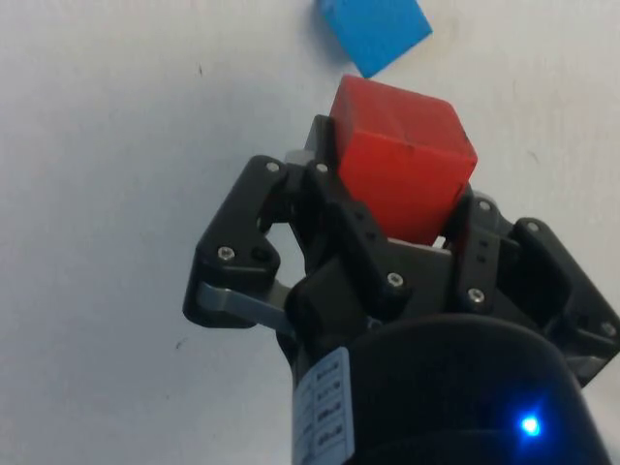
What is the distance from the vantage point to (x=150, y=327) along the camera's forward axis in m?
0.52

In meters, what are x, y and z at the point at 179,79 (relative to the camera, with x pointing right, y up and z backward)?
(-0.092, 0.113, -0.411)

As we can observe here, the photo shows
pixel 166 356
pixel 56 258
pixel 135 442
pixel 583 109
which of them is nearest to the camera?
pixel 583 109

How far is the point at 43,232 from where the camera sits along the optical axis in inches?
18.38

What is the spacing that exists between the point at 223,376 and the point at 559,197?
0.34m

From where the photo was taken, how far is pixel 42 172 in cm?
44.1

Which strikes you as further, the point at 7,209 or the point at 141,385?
the point at 141,385

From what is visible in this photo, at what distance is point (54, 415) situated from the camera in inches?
22.45

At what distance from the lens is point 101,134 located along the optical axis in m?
0.43

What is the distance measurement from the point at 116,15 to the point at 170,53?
0.131 ft

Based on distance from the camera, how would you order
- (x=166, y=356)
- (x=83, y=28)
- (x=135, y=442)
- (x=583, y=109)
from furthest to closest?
1. (x=135, y=442)
2. (x=166, y=356)
3. (x=583, y=109)
4. (x=83, y=28)

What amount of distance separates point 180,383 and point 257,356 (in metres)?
0.08

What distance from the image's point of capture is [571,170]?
46.6 centimetres

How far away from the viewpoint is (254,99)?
421 millimetres

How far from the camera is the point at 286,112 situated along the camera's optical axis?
42.7 cm

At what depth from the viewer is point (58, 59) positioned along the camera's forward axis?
40.0cm

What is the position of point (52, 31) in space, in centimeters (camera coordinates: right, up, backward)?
(-17.0, 13.9, -39.0)

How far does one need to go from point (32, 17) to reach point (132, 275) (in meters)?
0.21

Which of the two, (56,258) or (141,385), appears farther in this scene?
(141,385)

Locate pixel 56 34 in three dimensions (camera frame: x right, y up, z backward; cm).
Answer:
(-16.8, 13.7, -39.1)

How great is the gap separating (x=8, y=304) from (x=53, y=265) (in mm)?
59

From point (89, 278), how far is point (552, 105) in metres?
0.39
